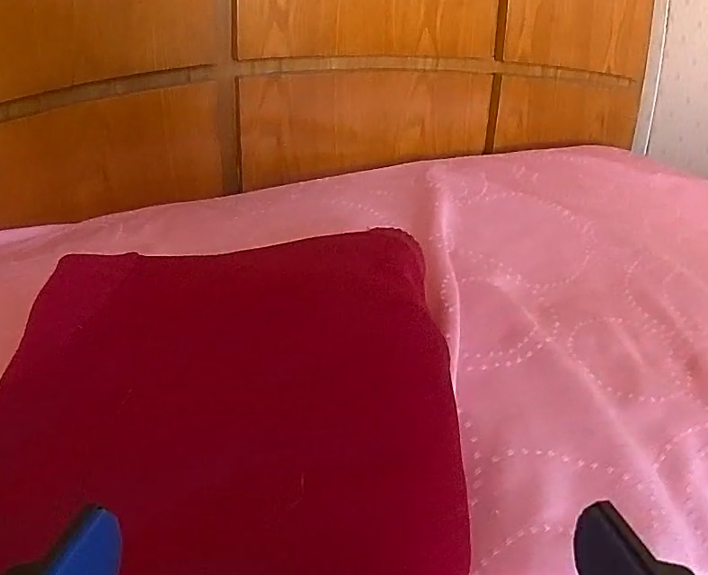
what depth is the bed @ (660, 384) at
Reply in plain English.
In this image, the depth of the bed @ (660, 384) is roughly 31.8 cm.
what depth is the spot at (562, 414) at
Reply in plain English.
In this image, the depth of the spot at (562, 414) is roughly 28.9 cm.
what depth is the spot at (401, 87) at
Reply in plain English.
In this image, the depth of the spot at (401, 87) is roughly 63.5 cm.
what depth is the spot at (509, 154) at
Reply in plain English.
In this image, the depth of the spot at (509, 154) is roughly 68.4 cm.
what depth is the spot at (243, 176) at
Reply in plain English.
In this image, the depth of the spot at (243, 176) is roughly 61.2 cm.
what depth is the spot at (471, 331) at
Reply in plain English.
In this image, the depth of the spot at (471, 331) is roughly 35.5 cm.
